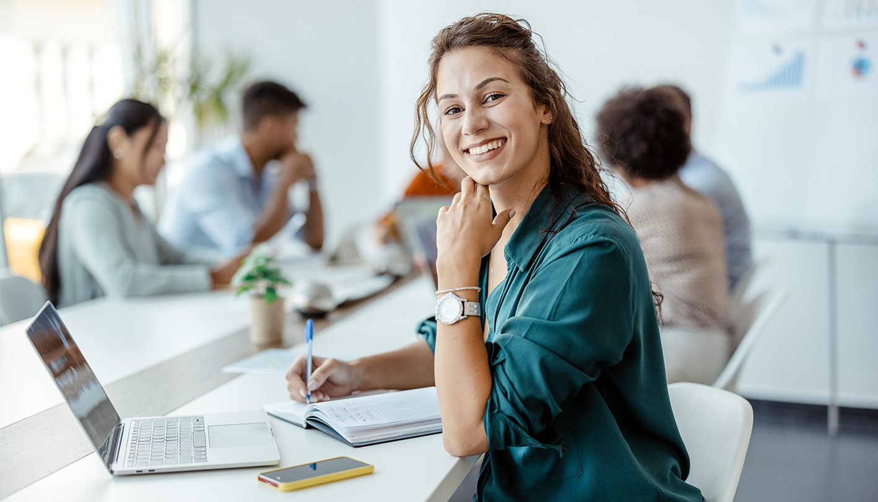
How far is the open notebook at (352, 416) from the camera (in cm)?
124.0
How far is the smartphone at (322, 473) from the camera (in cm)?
103.9
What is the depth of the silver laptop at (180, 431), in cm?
110.7
